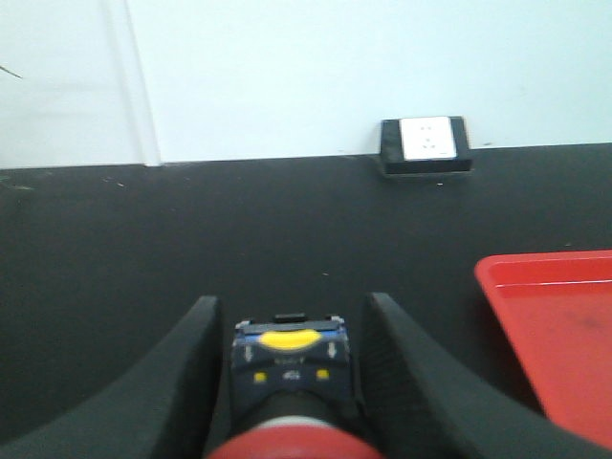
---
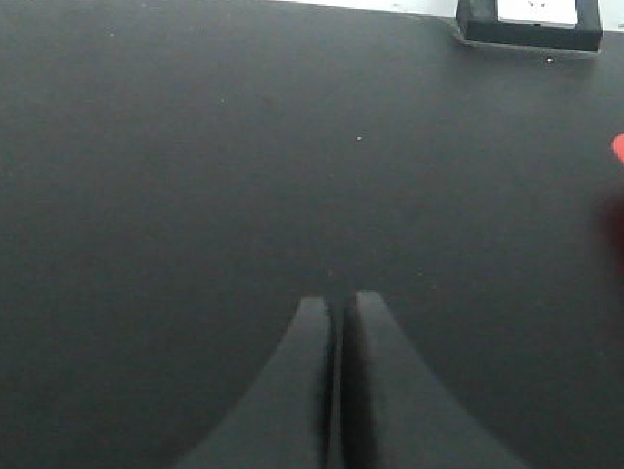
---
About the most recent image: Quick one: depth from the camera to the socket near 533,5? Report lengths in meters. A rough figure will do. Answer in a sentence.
The socket near 533,5 appears at a camera distance of 0.74 metres.
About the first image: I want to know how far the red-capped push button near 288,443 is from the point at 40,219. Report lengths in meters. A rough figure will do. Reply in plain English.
Straight-line distance, the red-capped push button near 288,443 to the point at 40,219: 0.79 metres.
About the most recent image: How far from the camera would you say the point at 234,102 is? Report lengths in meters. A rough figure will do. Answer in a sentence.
The camera sees the point at 234,102 at a depth of 0.57 metres.
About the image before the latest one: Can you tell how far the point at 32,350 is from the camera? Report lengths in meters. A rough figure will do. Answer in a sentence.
The estimated depth of the point at 32,350 from the camera is 0.52 metres.
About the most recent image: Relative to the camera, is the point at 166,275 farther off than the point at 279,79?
No
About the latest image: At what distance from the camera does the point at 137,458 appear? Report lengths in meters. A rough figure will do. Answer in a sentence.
Measured from the camera, the point at 137,458 is 0.29 metres away.
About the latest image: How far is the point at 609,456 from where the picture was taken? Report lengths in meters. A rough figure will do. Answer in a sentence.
The point at 609,456 has a depth from the camera of 0.30 metres.
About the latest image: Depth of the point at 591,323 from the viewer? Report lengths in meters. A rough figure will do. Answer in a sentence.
The estimated depth of the point at 591,323 from the camera is 0.37 metres.
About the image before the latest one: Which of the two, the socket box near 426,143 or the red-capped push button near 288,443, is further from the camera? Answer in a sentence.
Depth comparison of the socket box near 426,143 and the red-capped push button near 288,443: the farther is the socket box.
